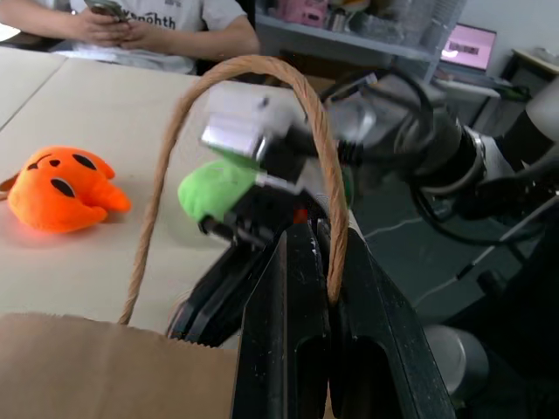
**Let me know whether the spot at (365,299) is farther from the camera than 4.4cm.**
yes

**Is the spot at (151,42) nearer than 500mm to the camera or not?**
no

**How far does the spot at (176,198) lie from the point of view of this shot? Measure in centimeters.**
About 35.4cm.

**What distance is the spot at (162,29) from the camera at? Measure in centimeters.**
Estimated at 86.9cm.

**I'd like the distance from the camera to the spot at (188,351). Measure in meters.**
I'd say 0.104m.

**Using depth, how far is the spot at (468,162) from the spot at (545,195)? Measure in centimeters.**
That's roughly 7.5cm.

